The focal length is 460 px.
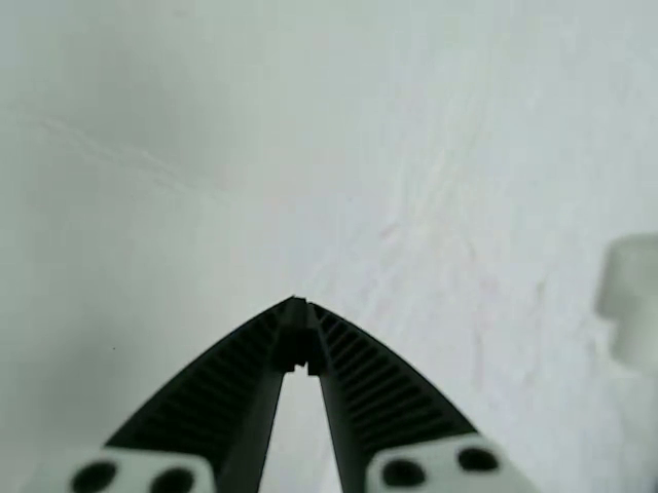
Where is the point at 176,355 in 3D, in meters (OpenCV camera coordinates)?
(-0.083, 0.060, 0.255)

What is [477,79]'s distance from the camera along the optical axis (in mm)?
250

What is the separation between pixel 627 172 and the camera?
9.58 inches

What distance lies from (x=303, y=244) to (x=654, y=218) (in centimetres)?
18.4

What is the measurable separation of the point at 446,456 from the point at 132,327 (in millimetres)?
222

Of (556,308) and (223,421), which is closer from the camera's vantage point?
(223,421)

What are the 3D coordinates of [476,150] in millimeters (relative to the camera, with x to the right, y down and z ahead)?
(79, -52, 249)

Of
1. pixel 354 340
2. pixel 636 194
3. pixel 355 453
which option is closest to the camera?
pixel 355 453

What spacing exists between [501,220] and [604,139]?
0.07 metres

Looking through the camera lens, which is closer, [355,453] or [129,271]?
[355,453]

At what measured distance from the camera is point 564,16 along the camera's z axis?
248mm

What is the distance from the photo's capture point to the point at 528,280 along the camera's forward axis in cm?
24.4

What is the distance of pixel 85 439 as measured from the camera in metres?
0.26

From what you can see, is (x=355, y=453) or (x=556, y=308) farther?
(x=556, y=308)

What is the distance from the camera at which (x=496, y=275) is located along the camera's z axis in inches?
9.67

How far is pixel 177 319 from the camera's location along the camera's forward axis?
0.26 m

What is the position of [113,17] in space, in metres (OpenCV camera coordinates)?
(-0.122, -0.131, 0.265)

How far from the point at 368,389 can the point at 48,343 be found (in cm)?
23.4

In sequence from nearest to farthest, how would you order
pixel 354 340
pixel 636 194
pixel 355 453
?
pixel 355 453 → pixel 354 340 → pixel 636 194

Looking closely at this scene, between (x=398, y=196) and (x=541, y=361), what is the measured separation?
11.3 centimetres

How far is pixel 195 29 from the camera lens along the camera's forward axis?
26.2 cm

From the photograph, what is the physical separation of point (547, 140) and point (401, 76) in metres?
0.08

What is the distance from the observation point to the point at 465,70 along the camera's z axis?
0.25m
